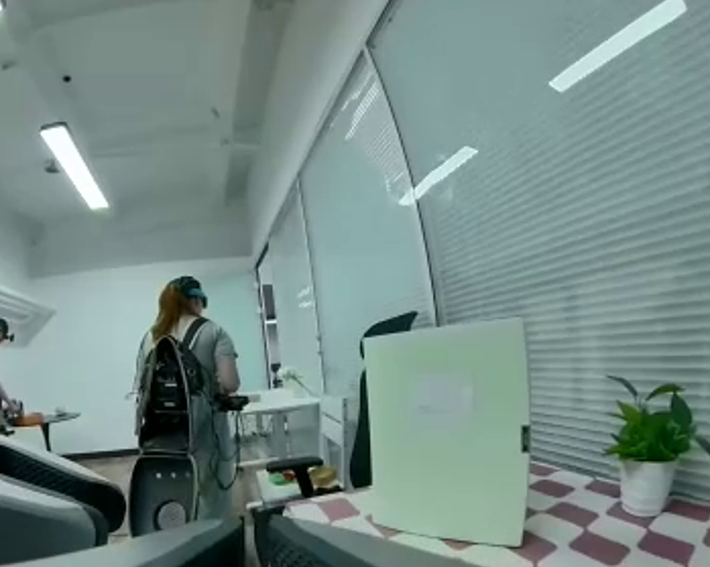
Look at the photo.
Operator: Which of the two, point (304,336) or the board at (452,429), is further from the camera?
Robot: point (304,336)
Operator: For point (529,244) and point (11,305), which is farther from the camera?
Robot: point (11,305)
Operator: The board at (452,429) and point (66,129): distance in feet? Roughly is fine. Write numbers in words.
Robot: nine feet
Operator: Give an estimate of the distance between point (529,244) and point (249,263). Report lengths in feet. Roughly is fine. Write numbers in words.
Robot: twelve feet
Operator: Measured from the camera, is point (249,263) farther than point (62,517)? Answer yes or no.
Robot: yes
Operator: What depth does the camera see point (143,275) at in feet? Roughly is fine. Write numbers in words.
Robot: eleven feet
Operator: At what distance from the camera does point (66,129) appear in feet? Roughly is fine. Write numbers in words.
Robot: five feet
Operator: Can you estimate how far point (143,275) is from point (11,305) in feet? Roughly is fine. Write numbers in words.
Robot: six feet
